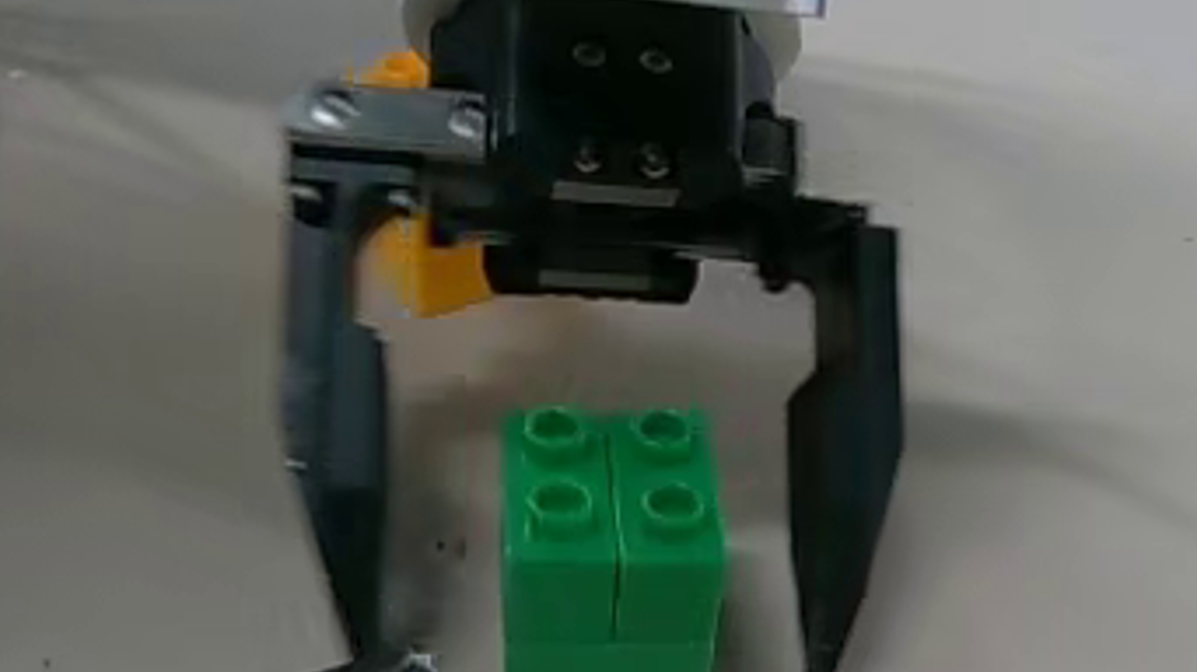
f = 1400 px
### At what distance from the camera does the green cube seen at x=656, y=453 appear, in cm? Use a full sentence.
The camera is separated from the green cube seen at x=656, y=453 by 20.5 centimetres.

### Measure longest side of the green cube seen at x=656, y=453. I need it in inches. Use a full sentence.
In the real world, the longest dimension of the green cube seen at x=656, y=453 is about 1.4 inches.

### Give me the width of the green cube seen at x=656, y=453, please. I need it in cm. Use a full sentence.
To fit around the green cube seen at x=656, y=453, the fingers should spread 1.5 centimetres.

